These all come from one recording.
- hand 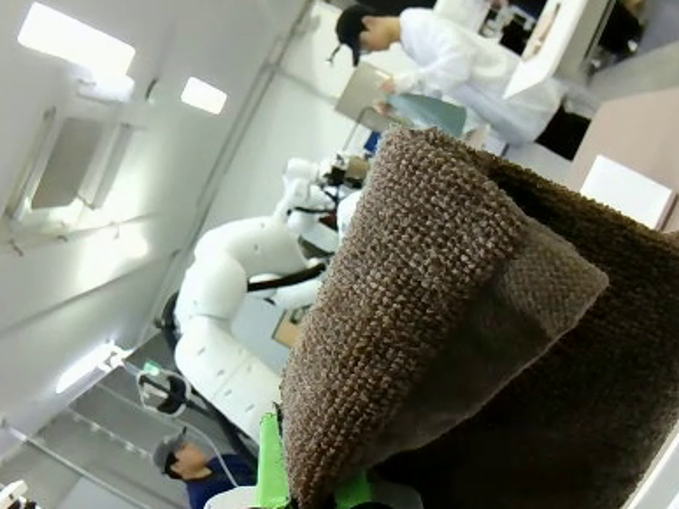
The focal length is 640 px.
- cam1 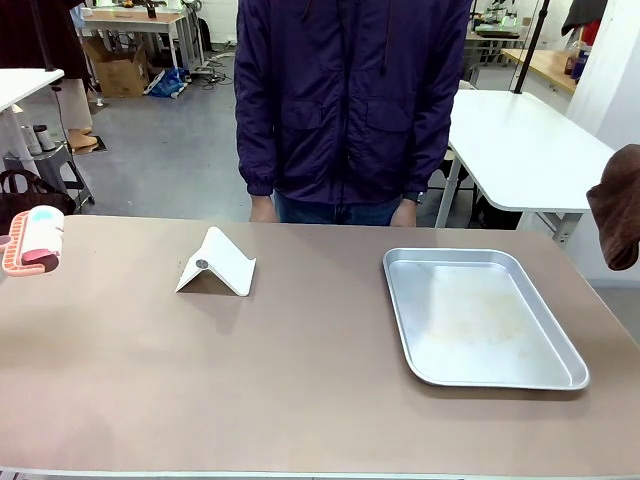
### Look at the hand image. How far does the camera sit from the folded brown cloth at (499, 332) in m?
about 0.11 m

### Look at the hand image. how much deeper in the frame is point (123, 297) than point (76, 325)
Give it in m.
about 0.71 m

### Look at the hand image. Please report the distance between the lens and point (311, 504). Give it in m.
about 0.11 m

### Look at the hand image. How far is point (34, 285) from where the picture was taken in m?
about 3.25 m

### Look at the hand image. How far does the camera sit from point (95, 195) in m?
about 3.46 m

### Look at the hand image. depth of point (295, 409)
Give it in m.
about 0.12 m

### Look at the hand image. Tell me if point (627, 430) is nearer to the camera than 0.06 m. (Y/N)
N

